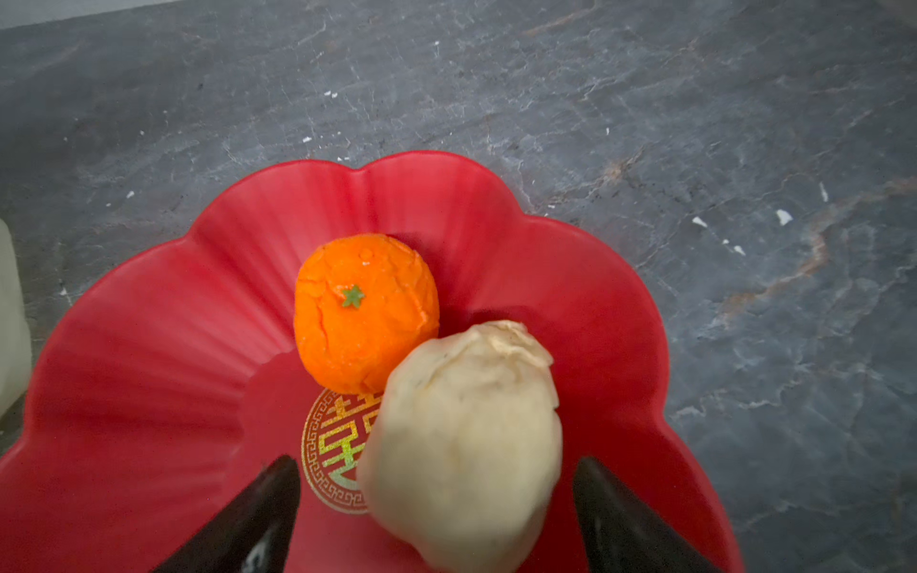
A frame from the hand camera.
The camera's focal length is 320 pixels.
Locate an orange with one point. column 364, row 313
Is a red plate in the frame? Yes
